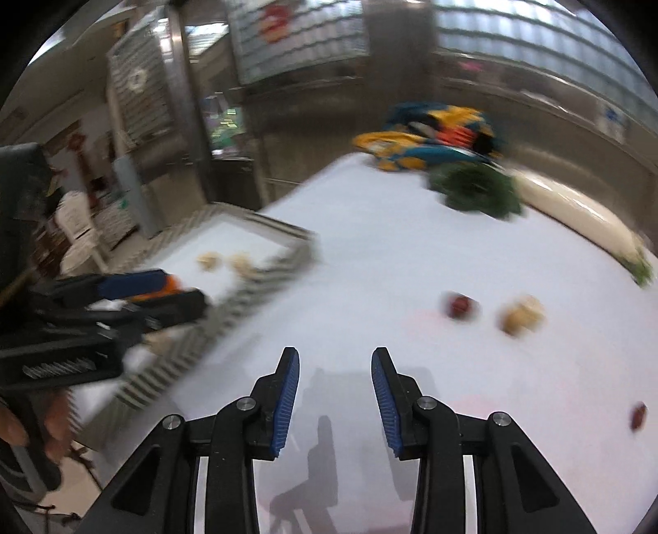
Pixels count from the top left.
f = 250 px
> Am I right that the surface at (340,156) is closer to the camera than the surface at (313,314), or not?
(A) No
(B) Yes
A
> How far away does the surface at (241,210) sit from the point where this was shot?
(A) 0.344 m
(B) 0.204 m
A
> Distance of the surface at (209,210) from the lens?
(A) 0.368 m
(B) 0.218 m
A
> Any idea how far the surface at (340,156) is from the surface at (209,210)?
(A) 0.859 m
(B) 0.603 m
B
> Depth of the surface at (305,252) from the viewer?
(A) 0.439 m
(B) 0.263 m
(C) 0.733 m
B
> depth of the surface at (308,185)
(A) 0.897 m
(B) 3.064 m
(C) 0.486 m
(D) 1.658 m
C
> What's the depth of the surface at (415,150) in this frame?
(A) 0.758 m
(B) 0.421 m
B
